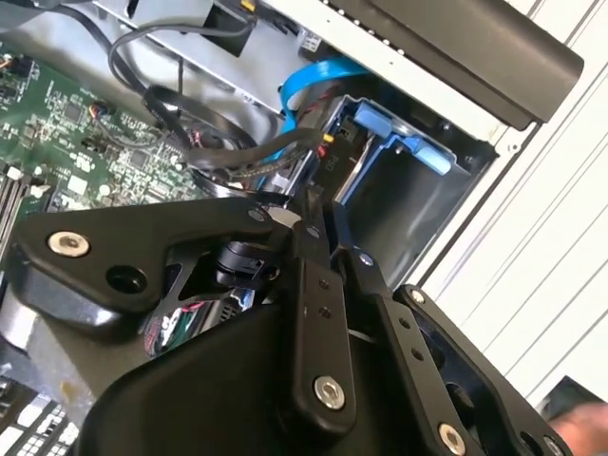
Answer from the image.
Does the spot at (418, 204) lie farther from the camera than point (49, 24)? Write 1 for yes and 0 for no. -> 0
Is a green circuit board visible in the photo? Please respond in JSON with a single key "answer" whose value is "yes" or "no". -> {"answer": "yes"}
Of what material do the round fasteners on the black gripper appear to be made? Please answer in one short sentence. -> The fasteners appear to be made of metal.
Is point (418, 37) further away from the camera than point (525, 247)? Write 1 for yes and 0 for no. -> 0
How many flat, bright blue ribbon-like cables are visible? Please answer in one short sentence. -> There is one flat, bright blue cable visible.
